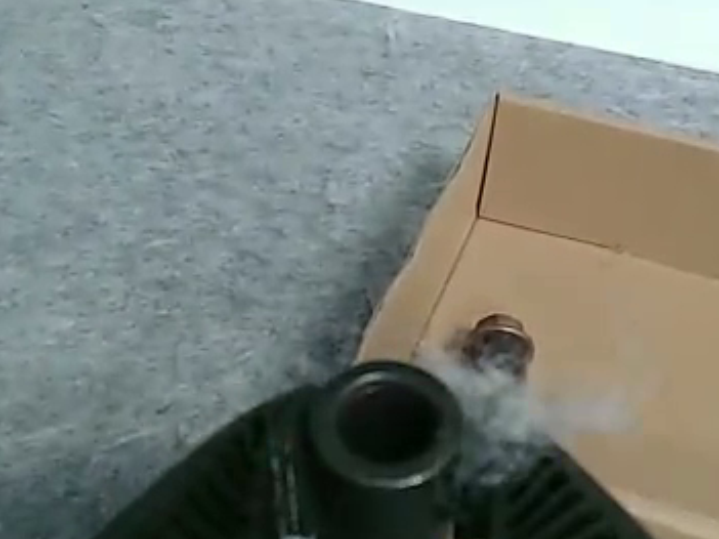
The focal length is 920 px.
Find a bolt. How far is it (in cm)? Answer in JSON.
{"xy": [498, 341], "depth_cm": 26.5}
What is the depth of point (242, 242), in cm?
31.5
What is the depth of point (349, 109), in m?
0.391
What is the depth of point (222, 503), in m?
0.100
